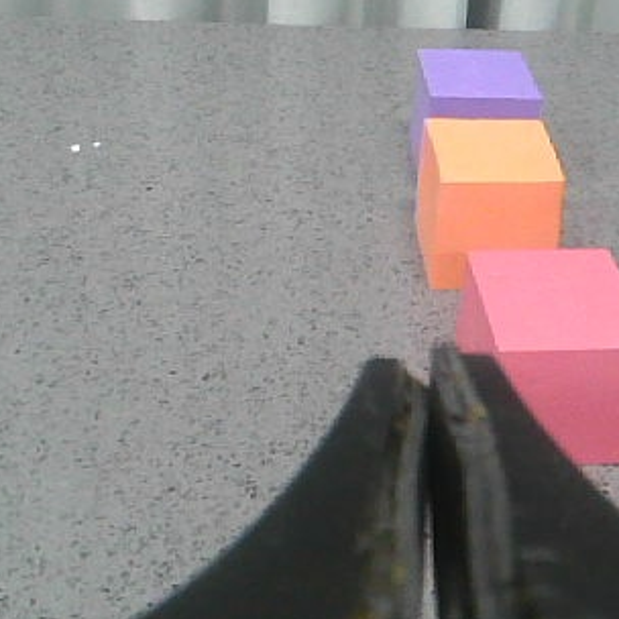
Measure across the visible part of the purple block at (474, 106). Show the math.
Physical span: about 6.8 cm
Edges: (416, 106), (542, 106)
Span in the image = 542 - 416 = 126 px
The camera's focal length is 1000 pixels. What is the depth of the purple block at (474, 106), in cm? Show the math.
Depth = focal length * physical span / span in the image = 1000 * 6.8 / 126 = 54.0 cm
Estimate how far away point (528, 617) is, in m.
0.067
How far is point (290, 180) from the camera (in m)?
0.549
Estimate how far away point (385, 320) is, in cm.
45.4
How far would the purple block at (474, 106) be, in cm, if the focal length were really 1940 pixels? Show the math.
Depth = focal length * physical span / span in the image = 1940 * 6.8 / 126 = 104.7 cm
